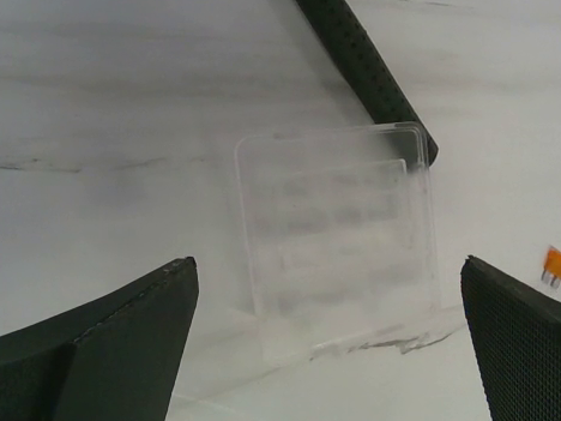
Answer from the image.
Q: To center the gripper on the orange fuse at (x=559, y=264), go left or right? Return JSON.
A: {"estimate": "right"}
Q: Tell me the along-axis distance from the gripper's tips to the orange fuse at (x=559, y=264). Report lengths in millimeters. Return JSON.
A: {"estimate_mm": 67}
